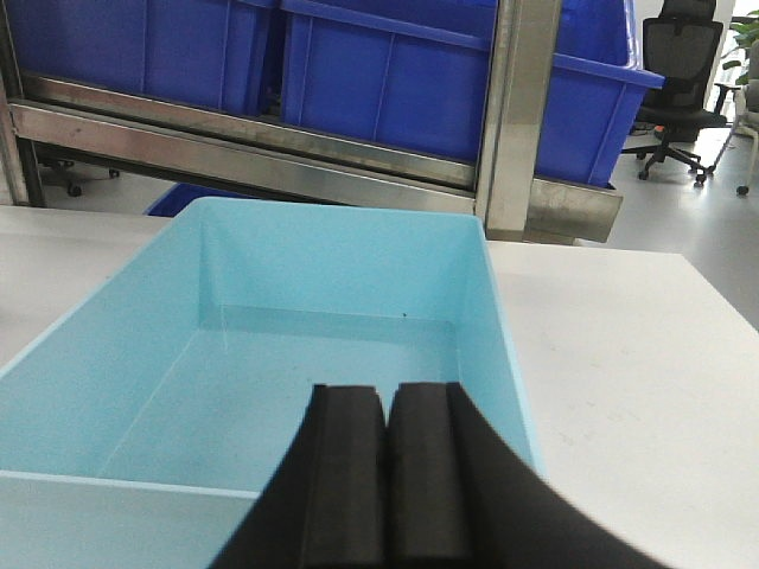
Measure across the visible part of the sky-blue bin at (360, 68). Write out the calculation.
Physical size ≈ 24.2 cm
Edge pixels: (285, 60), (486, 83)
Size in pixels = √((486 - 285)² + (83 - 60)²) = 202 px
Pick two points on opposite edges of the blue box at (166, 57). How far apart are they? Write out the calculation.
Physical size ≈ 29.9 cm
Edge pixels: (18, 57), (265, 57)
Size in pixels = 265 - 18 = 247 px
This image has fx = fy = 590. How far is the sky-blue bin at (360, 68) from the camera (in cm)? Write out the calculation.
Depth = focal length × physical size / size in pixels = 590 × 24.2 / 202 = 70.7 cm
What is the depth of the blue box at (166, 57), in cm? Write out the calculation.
Depth = focal length × physical size / size in pixels = 590 × 29.9 / 247 = 71.4 cm
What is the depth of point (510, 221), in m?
0.703
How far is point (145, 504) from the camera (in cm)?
21.4
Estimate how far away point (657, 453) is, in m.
0.396
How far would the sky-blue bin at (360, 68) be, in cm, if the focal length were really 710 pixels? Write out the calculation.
Depth = focal length × physical size / size in pixels = 710 × 24.2 / 202 = 85.1 cm
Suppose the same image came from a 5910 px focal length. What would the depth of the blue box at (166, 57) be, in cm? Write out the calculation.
Depth = focal length × physical size / size in pixels = 5910 × 29.9 / 247 = 715.4 cm
